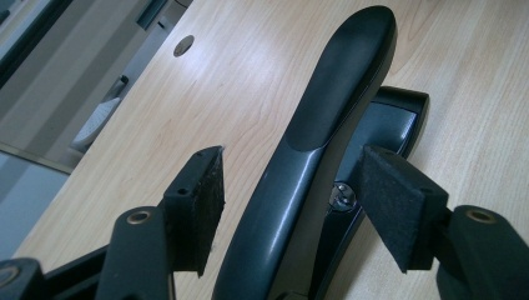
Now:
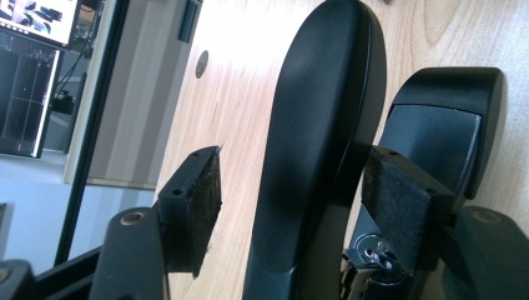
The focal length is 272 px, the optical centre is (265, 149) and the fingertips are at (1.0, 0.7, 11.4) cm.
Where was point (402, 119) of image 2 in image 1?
[369, 111]
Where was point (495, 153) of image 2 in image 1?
[418, 142]
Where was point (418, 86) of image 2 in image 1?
[382, 94]
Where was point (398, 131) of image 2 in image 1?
[364, 120]
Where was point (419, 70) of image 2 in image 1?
[383, 86]
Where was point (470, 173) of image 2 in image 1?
[404, 150]
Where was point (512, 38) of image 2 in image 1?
[436, 80]
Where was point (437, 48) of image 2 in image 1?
[395, 76]
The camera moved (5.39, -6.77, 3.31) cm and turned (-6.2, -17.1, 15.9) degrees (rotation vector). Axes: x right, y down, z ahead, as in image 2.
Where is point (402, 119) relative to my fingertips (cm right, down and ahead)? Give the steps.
Same point in image 1: (369, 111)
Lens distortion: small
With the camera's turn undone = (369, 111) rotated by (6.2, 17.1, -15.9) degrees = (458, 25)
Disparity in y = 25 - 119 = -94 px
Pixels from centre = 25 - 149 = -124 px
Depth = (focal length × move down - pixels from centre × move ahead) / disparity = (272 × (-6.77) - (-124) × 3.31) / (-94) = (-1841.44 - (-410.44)) / (-94) = -1431 / (-94) = 15.2 cm
Right of the camera = (x - centre x) × depth / focal length = (402 - 265) × 15.2 / 272 = 7.7 cm
Down from the camera = (y - centre y) × depth / focal length = (119 - 149) × 15.2 / 272 = -1.7 cm
From the fingertips = (right, down, depth) - fingertips = (7.7, -1.7, 15.2) - (1.0, 0.7, 11.4) = (6.7, -2.4, 3.8) cm
Would closing now pinch that exact spot? no
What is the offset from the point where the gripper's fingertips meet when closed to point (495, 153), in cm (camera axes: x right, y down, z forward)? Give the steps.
Same point in image 1: (418, 142)
Lens distortion: small
With the camera's turn undone = (418, 142) rotated by (6.2, 17.1, -15.9) degrees = (539, 39)
Disparity in y = 39 - 153 = -114 px
Pixels from centre = 39 - 149 = -110 px
Depth = (focal length × move down - pixels from centre × move ahead) / disparity = (272 × (-6.77) - (-110) × 3.31) / (-114) = (-1841.44 - (-364.1)) / (-114) = -1477.34 / (-114) = 13.0 cm
Right of the camera ≈ 11.2 cm
Down from the camera ≈ 0.2 cm
From the fingertips = (right, down, depth) - fingertips = (11.2, 0.2, 13.0) - (1.0, 0.7, 11.4) = (10.2, -0.5, 1.6) cm
Would closing now pinch that exact spot? no
